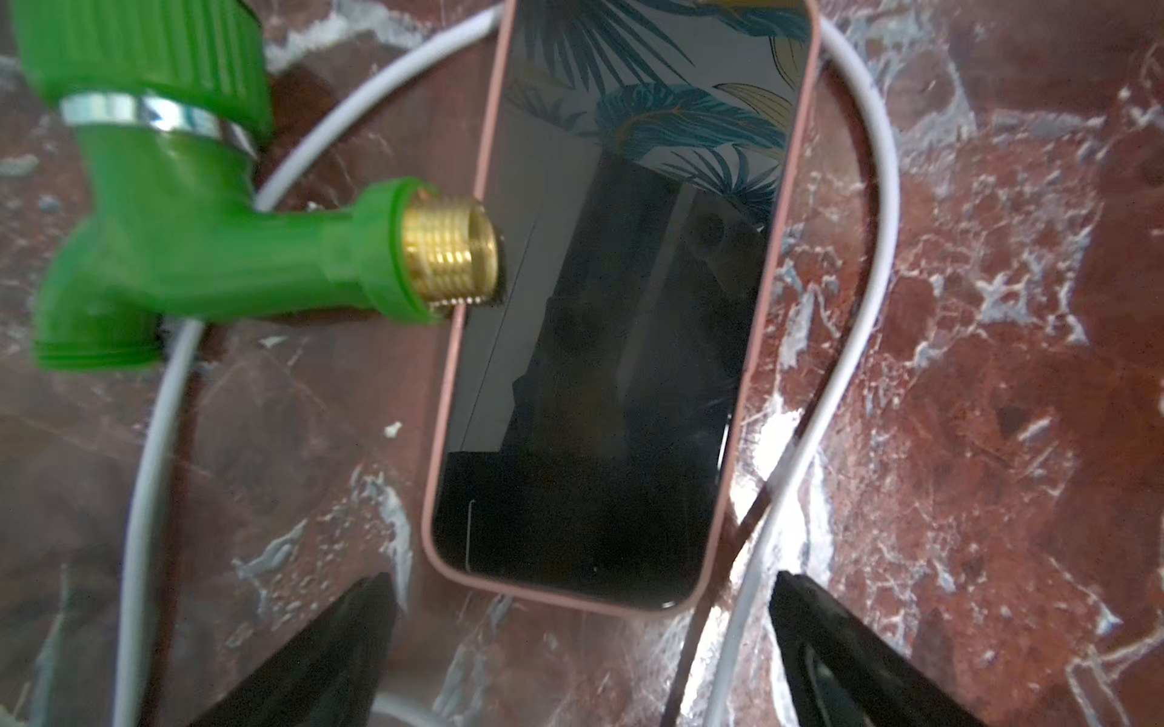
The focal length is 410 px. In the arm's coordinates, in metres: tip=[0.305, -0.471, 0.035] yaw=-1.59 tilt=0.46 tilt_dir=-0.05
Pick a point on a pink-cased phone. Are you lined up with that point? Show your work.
Pink-cased phone: at (806, 62)
Spot straight below the gripper: (580, 573)
Offset right in the image ~ 0.054 m
Offset up in the image ~ 0.117 m
Image right, in the arm's axes = (cos(yaw), sin(yaw)) = (cos(-1.59), sin(-1.59)) = (-0.019, -1.000)
Image up, in the arm's axes = (-sin(yaw), cos(yaw)) = (1.000, -0.019)
Move = offset right * image right + offset up * image up = 0.054 * (-0.019, -1.000) + 0.117 * (1.000, -0.019) = (0.116, -0.056) m
New position = tip + move = (0.305, -0.471) + (0.116, -0.056) = (0.421, -0.527) m
Distance to move = sqrt(0.116**2 + (-0.056)**2) = 0.129 m
Lined up (within 0.02 m)? 0.129 >= 0.02, so no
